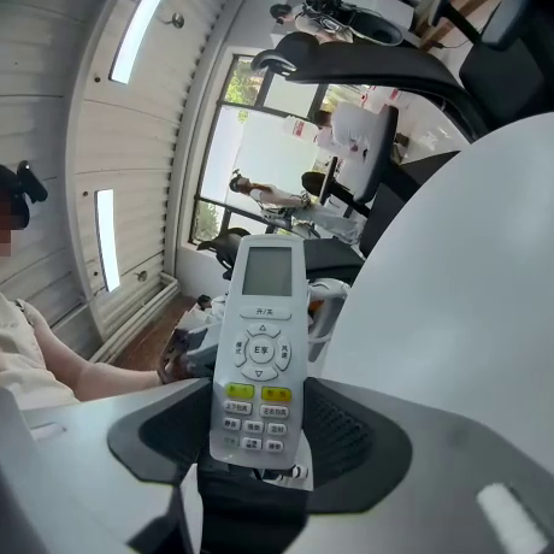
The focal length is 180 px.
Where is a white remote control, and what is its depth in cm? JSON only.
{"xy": [259, 375], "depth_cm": 8.7}
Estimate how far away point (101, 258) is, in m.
1.796
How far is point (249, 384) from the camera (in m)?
0.086
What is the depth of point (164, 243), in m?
3.617
